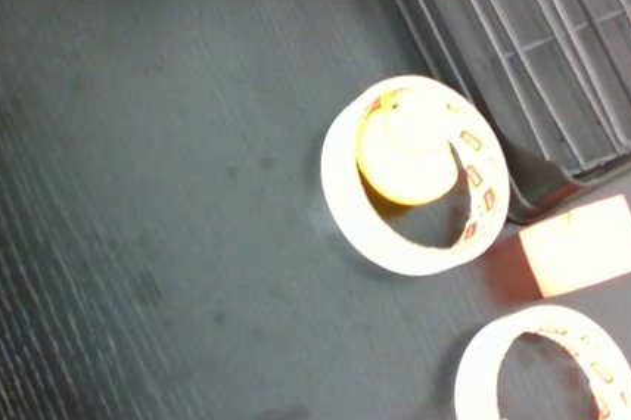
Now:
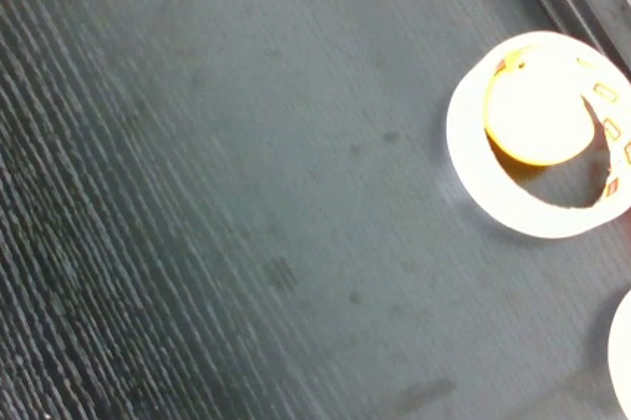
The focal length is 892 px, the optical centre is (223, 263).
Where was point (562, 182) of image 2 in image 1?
[425, 222]
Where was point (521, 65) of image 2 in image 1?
[394, 106]
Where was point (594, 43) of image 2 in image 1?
[464, 92]
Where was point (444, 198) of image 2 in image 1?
[314, 227]
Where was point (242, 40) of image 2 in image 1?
[127, 50]
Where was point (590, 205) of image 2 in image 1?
[448, 247]
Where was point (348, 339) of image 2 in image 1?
[209, 360]
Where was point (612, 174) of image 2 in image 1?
[471, 219]
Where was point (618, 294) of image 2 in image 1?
[468, 333]
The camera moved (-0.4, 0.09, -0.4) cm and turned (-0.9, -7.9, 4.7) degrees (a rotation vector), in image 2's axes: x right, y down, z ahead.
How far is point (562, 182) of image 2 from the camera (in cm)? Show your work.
In image 1: (425, 222)
Lens distortion: small
With the camera's turn undone = (425, 222) rotated by (0.9, 7.9, -4.7) degrees = (555, 184)
Disparity in x = 555 − 562 = -7 px, too small to triangulate
Estimated depth ≈ 41.4 cm
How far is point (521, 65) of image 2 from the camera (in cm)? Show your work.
In image 1: (394, 106)
Lens distortion: small
With the camera's turn undone = (394, 106) rotated by (0.9, 7.9, -4.7) degrees = (512, 66)
Disparity in x = 512 − 521 = -9 px, too small to triangulate
Estimated depth ≈ 39.1 cm
